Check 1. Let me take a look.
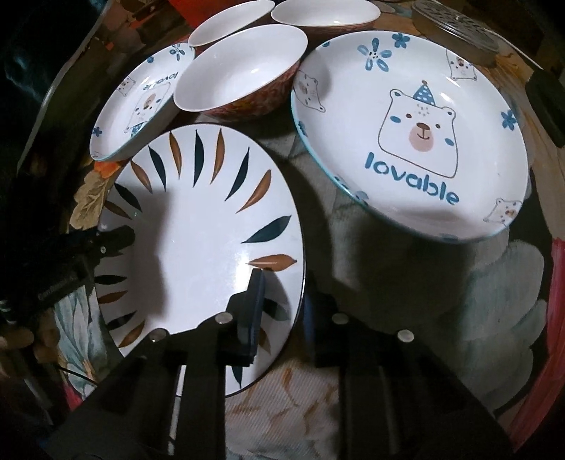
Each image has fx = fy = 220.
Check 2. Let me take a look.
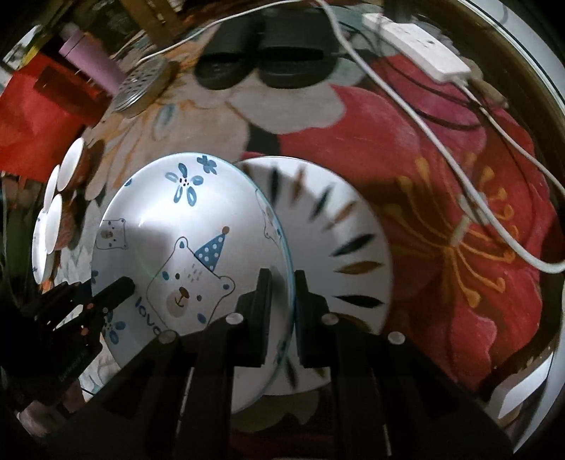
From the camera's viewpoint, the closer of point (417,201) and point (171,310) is point (171,310).
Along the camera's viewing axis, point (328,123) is 205 mm out.
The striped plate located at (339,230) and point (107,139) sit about 439 mm from each other.
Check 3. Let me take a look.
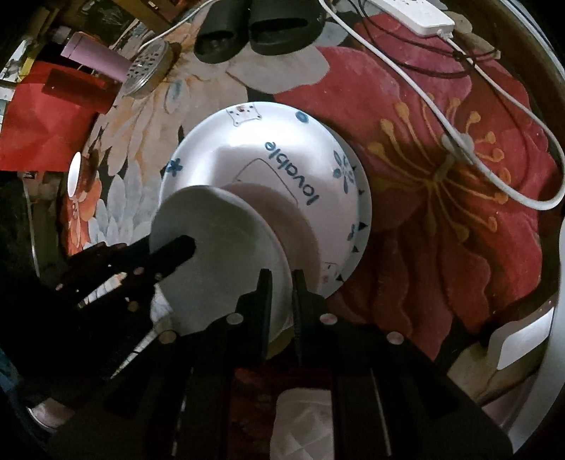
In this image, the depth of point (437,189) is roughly 172 mm.
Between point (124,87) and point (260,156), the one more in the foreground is point (260,156).
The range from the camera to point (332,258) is 165 mm.
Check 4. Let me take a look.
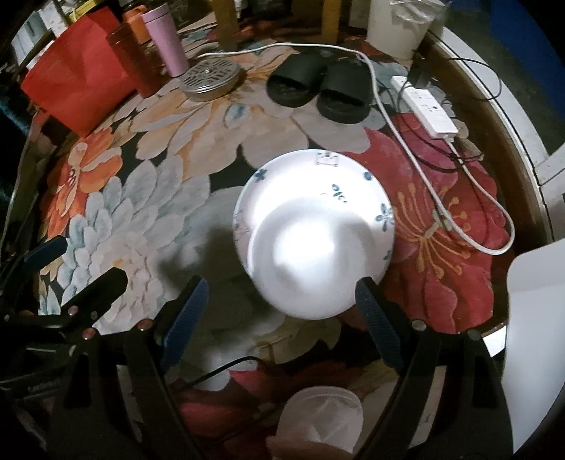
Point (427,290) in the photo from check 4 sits 254 mm from the camera.
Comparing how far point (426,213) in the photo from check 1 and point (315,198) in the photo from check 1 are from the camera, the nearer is point (426,213) in the photo from check 1.
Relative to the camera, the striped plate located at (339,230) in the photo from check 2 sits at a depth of 168 mm.
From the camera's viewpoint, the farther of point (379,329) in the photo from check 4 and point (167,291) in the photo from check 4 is point (167,291) in the photo from check 4.
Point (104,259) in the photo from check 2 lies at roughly 145 mm from the camera.
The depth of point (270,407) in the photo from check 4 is 221 mm.
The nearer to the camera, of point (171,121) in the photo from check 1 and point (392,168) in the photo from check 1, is point (392,168) in the photo from check 1.
